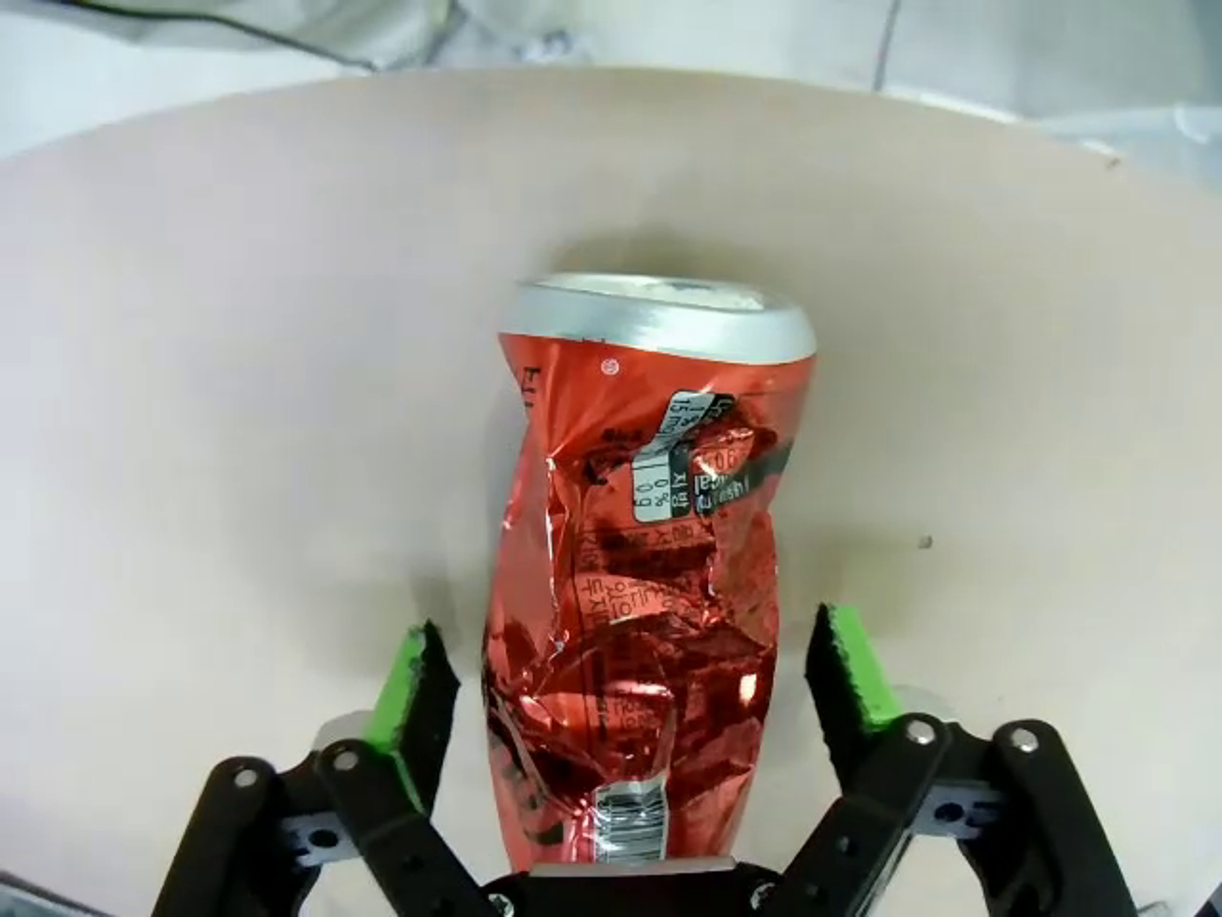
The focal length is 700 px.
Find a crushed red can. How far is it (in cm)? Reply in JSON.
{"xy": [638, 610], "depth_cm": 10.2}
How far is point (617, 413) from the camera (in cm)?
9.0
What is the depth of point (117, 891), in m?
0.203
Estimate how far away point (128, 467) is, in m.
0.136
